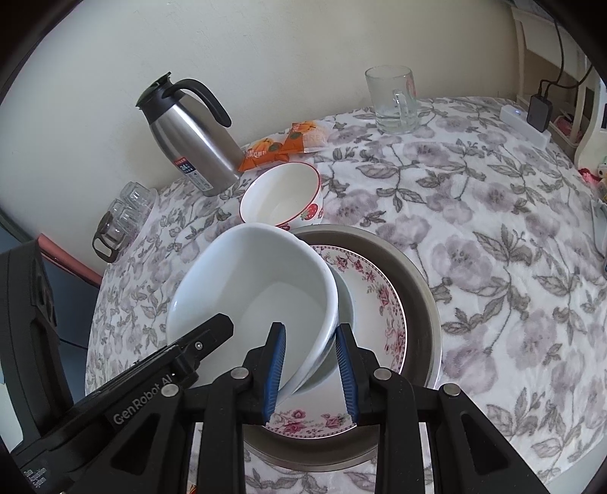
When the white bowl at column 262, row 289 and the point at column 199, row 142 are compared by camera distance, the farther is the point at column 199, row 142.
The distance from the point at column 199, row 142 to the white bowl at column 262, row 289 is 0.335 m.
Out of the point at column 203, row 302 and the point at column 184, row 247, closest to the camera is the point at column 203, row 302.
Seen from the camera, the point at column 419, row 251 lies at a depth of 0.243 m.
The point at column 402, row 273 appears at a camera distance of 0.183 m.
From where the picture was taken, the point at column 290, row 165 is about 0.300 m away.
